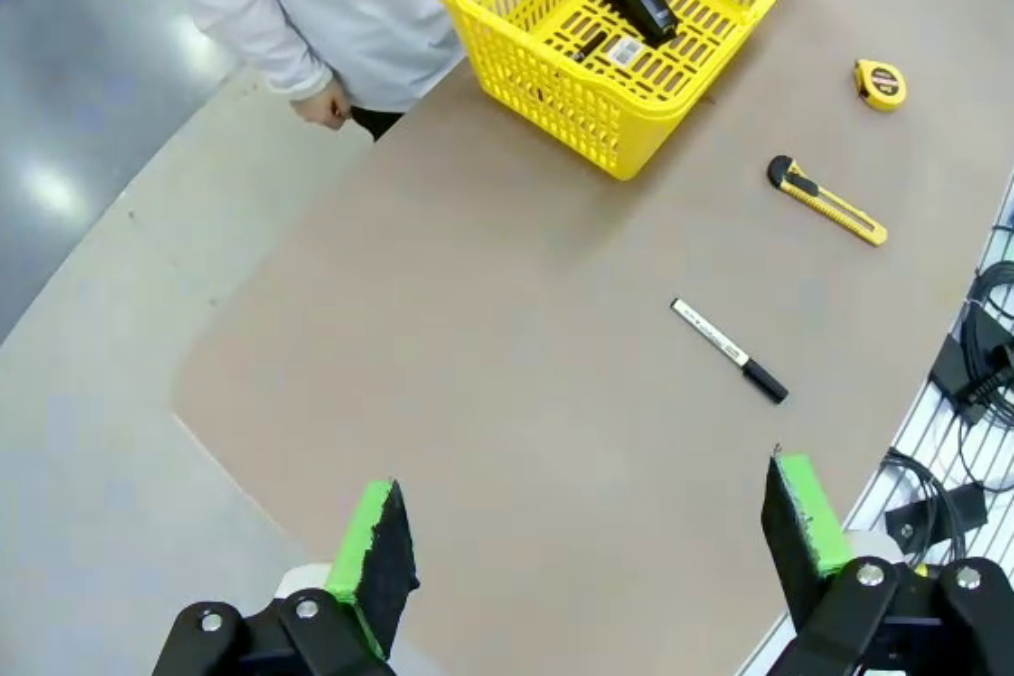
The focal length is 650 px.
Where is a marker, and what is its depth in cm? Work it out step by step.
Location: (732, 351)
Edge pixels: (676, 300), (784, 399)
Size in pixels = sqrt((784 - 676)^2 + (399 - 300)^2) = 147 px
Real size ≈ 13.7 cm
Distance from the camera = focal length * real size / size in pixels = 650 * 13.7 / 147 = 60.6 cm
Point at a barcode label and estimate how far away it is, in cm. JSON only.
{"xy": [624, 51], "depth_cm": 68.3}
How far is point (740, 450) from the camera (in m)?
0.559
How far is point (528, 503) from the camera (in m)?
0.546
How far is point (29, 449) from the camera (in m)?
1.380
